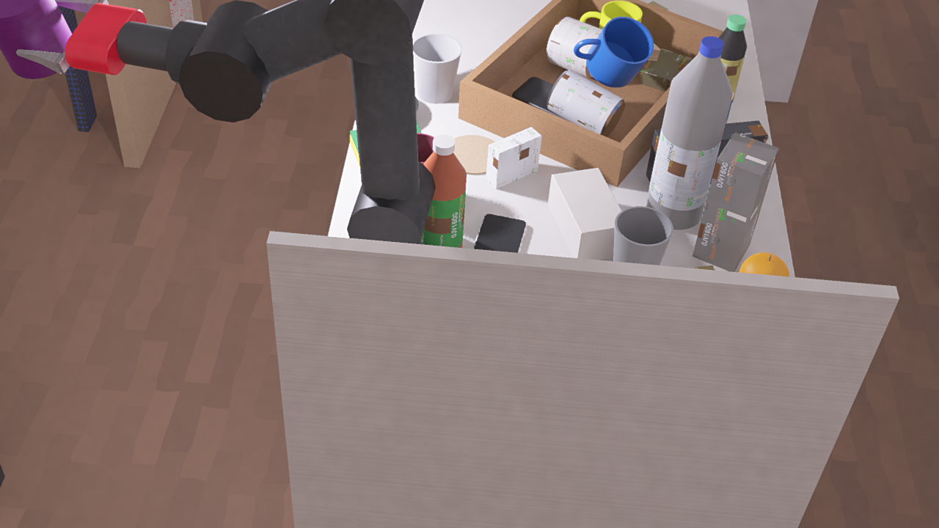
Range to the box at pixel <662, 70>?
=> Depth: 205 centimetres.
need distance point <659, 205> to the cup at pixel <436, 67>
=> I'd say 44 centimetres.
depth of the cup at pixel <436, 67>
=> Maybe 193 centimetres.
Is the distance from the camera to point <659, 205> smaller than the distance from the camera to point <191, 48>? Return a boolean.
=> false
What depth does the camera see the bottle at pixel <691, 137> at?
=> 168 centimetres.
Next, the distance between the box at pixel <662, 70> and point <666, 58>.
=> About 4 centimetres.
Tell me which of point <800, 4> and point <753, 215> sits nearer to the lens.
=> Looks like point <753, 215>.
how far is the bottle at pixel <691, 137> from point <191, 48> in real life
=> Just about 71 centimetres.
